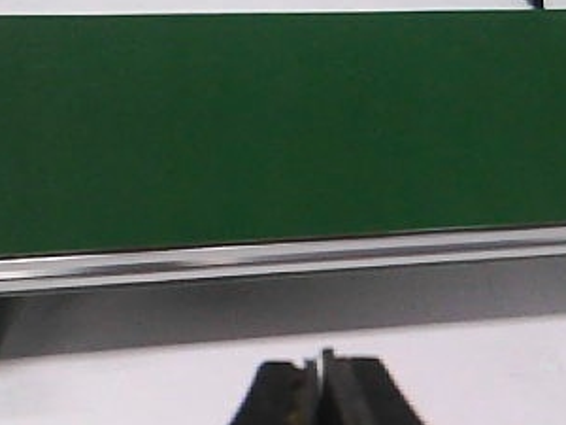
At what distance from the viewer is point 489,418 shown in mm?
413

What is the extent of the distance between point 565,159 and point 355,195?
0.10 meters

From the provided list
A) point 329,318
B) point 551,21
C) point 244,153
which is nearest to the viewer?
point 244,153

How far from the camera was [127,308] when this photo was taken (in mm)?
435

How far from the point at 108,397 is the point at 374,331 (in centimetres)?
12.6

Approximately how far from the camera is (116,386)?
0.41 meters

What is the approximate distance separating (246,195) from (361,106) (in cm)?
8.0

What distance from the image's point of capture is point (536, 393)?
0.42 meters

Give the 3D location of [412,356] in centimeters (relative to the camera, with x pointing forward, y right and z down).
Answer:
(43.2, 6.1, 6.7)

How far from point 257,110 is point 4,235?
12.7 centimetres

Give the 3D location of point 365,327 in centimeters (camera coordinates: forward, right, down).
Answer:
(44.0, 3.9, 5.5)

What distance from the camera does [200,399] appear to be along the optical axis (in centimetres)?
40.8

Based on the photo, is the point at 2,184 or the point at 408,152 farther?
the point at 408,152

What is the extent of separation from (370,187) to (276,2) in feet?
0.76

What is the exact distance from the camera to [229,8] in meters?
0.59

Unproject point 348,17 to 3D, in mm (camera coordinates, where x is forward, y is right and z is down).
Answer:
(479, 34, -101)

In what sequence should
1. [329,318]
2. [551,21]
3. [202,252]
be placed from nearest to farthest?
[202,252]
[329,318]
[551,21]

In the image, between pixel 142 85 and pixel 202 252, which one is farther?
pixel 142 85

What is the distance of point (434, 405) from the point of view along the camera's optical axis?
416 mm

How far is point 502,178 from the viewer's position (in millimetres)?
413

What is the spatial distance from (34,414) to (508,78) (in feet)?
0.89

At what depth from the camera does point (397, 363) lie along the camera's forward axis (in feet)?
1.41

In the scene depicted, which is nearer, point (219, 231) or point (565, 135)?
point (219, 231)
